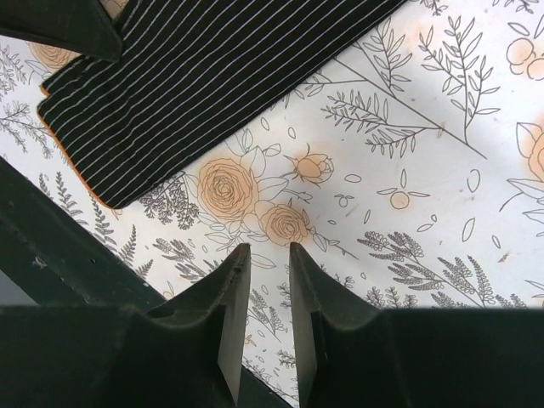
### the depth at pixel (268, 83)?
16.5 cm

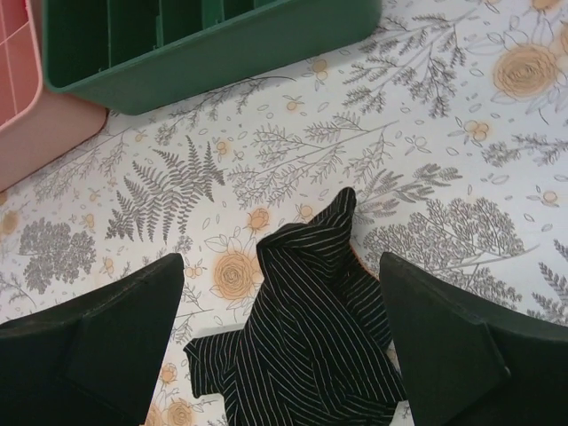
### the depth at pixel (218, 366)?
28.4 cm

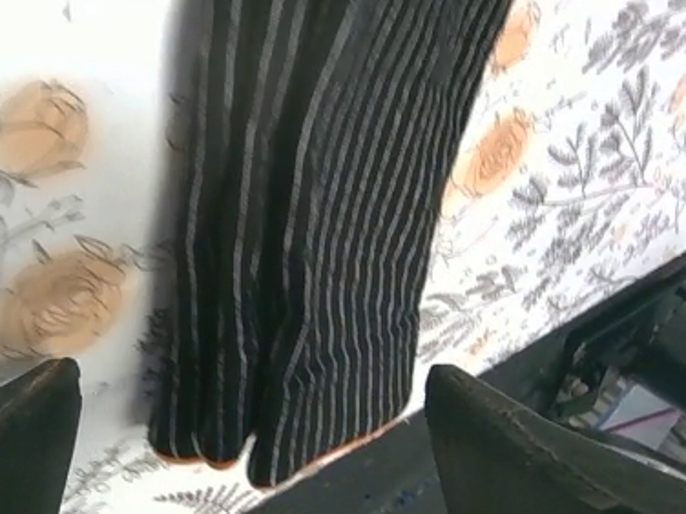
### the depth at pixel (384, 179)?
17.3 cm

